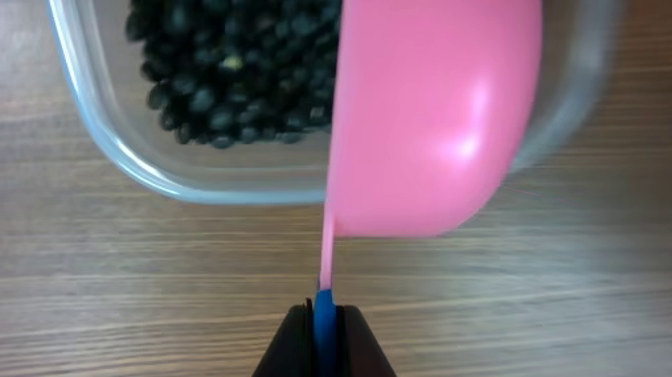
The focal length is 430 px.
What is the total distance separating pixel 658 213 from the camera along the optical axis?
0.239 meters

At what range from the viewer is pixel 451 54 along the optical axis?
0.083 m

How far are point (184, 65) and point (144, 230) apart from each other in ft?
0.353

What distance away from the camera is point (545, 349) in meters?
0.269

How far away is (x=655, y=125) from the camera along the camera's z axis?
0.722 ft

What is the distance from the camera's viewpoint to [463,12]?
3.23 inches

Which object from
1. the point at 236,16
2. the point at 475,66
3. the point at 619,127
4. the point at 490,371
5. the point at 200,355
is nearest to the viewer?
the point at 475,66

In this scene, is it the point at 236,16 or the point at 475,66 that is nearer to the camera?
the point at 475,66

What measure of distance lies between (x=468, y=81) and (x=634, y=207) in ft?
0.679

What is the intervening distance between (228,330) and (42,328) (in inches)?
4.03

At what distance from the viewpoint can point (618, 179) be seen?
23.0cm

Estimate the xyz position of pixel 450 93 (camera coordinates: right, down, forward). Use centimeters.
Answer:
(2.3, -1.9, 8.5)

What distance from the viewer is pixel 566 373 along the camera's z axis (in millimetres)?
278

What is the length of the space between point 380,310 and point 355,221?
0.548ft

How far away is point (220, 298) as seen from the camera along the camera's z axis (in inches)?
9.36

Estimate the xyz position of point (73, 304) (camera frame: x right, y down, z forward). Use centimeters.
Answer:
(-14.4, 6.4, 23.3)

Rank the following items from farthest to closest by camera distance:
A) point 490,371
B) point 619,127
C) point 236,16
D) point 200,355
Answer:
1. point 490,371
2. point 200,355
3. point 619,127
4. point 236,16

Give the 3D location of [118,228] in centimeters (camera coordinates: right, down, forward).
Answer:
(-11.2, 2.0, 21.8)

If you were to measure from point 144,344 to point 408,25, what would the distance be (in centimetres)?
23.8

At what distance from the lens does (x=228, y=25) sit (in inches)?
5.70

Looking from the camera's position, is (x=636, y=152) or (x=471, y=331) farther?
(x=471, y=331)

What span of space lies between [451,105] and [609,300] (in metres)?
0.238
